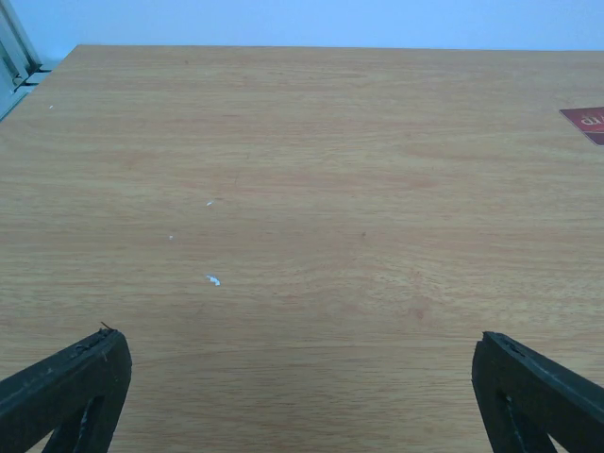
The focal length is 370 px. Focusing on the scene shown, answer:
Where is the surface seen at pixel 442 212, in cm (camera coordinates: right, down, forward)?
(9.3, -0.7, 24.0)

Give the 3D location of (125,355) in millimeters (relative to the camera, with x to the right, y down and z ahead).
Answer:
(-44, 33, 93)

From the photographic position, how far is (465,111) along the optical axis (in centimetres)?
32.5

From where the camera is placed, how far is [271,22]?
39.5 centimetres

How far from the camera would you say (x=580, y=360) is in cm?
17.4

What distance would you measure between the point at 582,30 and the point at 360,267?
40.7 cm

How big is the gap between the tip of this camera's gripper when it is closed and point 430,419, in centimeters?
9.7

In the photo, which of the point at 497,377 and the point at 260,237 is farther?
the point at 260,237

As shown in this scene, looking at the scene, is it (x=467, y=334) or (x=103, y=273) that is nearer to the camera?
(x=467, y=334)

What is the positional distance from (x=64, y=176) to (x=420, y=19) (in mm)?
373

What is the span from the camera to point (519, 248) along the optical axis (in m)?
0.221

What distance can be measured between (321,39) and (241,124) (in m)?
0.174

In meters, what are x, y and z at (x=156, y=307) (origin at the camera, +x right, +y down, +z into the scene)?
(-0.074, 0.043, 0.192)

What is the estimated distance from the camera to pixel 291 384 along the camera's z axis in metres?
0.166

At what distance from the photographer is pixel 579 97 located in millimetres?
344

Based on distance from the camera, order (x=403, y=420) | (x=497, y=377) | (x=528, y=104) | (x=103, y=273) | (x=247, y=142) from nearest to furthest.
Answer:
(x=497, y=377) < (x=403, y=420) < (x=103, y=273) < (x=247, y=142) < (x=528, y=104)

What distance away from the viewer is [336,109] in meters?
0.324

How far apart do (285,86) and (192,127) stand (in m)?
0.103

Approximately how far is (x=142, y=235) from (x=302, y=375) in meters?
0.128

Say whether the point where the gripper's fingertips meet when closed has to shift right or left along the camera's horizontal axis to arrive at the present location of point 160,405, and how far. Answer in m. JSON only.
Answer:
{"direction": "left", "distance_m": 0.061}

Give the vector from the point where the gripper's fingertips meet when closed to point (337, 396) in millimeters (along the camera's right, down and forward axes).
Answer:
(16, 43, 67)

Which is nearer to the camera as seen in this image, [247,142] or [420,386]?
[420,386]

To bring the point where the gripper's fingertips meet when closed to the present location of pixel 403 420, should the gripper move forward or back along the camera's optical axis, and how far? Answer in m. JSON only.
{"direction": "forward", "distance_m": 0.061}

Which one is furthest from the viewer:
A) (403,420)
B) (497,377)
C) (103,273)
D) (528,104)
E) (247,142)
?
(528,104)

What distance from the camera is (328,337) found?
0.182 metres

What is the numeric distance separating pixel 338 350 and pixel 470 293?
3.18 inches

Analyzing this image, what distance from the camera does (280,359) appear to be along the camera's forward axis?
6.85 inches
